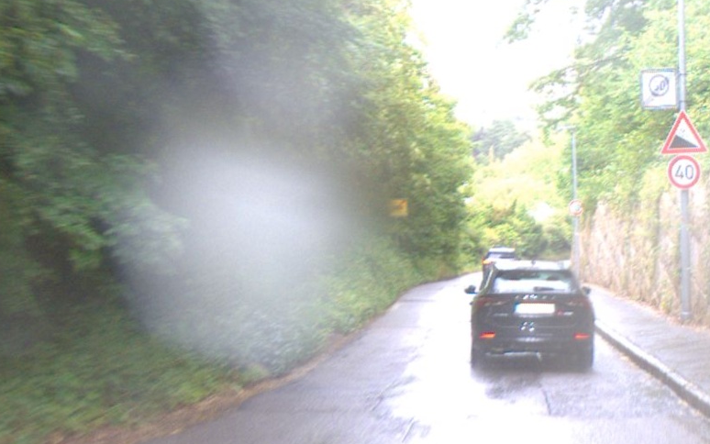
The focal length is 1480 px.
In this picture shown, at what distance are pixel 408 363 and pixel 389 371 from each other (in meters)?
1.10

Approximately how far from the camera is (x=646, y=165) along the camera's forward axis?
38.2 m

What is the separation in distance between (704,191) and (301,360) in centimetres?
1075

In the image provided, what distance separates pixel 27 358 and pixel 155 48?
3.67m

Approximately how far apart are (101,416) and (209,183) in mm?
5279

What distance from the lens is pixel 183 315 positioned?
18.2 metres

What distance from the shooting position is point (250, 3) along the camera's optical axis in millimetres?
17605

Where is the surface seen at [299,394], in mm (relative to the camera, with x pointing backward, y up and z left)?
(-16319, -1810, 602)

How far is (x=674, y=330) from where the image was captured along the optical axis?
78.0ft

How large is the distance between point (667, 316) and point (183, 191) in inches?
443

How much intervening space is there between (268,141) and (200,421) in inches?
327

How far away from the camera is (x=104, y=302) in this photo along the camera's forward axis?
1640cm

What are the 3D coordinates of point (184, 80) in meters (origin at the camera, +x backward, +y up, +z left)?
(-15.25, 1.38, 1.72)

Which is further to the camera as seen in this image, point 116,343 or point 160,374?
point 160,374

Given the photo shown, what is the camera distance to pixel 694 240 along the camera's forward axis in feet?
91.3

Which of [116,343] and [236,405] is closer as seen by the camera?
[116,343]

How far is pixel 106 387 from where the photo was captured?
43.9ft

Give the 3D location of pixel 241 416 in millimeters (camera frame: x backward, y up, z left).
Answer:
(-14765, -1837, 1112)

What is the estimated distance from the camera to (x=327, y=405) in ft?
50.9

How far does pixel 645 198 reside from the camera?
34.1m
